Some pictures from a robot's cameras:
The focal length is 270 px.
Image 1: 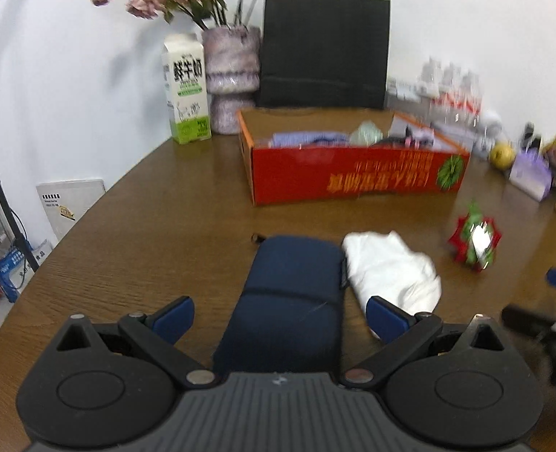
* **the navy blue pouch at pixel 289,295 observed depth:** 18.6 cm
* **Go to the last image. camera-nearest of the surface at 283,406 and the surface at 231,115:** the surface at 283,406
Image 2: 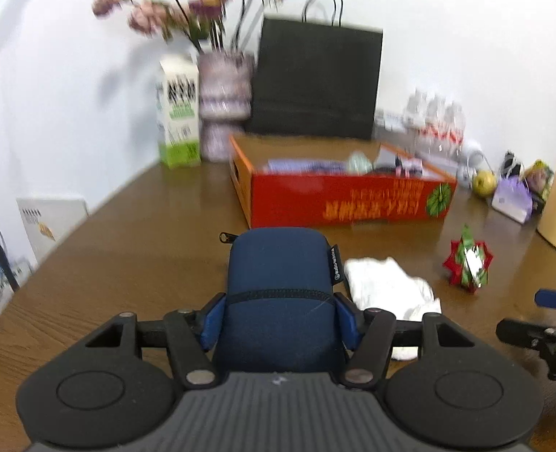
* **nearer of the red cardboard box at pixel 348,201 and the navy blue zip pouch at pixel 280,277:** the navy blue zip pouch
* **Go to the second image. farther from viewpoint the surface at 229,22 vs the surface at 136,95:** the surface at 136,95
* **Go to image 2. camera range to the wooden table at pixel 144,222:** 31.0 cm
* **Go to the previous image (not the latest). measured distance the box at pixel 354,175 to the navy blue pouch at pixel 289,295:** 18.3 cm
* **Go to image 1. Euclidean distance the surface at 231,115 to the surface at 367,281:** 46.7 cm
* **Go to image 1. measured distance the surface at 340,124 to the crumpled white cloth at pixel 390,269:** 37.5 cm
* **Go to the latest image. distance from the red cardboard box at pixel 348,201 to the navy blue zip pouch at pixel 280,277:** 20.4 cm
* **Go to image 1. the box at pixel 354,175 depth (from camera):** 30.8 cm
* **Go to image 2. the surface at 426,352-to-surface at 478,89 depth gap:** 48.6 cm
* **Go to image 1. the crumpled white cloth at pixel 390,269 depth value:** 20.5 cm
